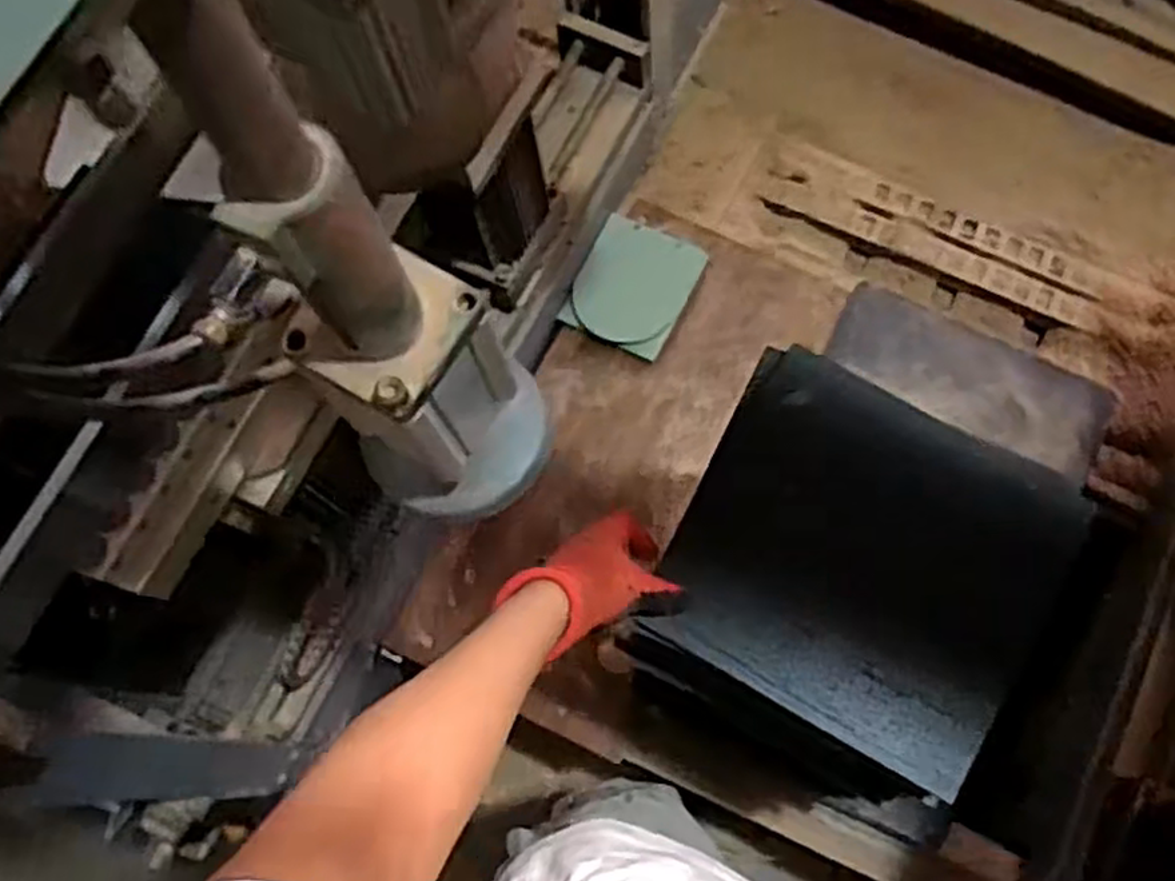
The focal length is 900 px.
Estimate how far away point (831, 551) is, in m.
0.68
